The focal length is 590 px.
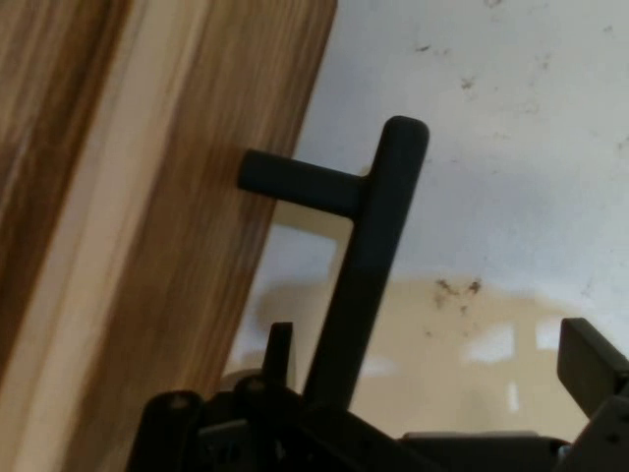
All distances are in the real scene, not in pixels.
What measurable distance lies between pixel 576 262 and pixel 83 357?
0.598 feet

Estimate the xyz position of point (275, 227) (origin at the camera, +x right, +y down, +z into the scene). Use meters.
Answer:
(-0.017, -0.003, 0.257)

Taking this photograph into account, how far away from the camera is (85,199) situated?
0.451 feet

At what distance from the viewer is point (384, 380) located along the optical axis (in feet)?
0.788

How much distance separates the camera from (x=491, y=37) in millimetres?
250

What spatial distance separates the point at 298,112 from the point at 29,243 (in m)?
0.134

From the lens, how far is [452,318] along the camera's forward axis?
0.239m

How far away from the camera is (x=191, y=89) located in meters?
0.144

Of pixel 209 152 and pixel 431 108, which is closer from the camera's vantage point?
pixel 209 152

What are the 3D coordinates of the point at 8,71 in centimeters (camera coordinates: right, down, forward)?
(-6.4, -3.4, 12.5)

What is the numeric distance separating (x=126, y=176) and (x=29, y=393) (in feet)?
0.179

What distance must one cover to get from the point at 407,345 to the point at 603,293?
77mm

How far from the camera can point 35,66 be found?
0.418 ft

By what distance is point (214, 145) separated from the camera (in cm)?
16.6

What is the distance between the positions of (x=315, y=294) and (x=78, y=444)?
0.124 m

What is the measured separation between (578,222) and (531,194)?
0.021 metres

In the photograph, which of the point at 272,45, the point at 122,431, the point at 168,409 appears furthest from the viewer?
the point at 272,45

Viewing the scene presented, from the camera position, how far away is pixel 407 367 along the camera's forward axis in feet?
0.785

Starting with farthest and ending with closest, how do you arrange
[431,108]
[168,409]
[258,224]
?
[431,108]
[258,224]
[168,409]

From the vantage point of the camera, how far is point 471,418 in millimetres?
232

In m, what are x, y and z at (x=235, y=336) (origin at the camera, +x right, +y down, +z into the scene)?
(-0.034, 0.043, 0.254)

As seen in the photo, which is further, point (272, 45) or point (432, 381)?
point (432, 381)

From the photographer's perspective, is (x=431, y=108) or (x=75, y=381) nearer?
(x=75, y=381)
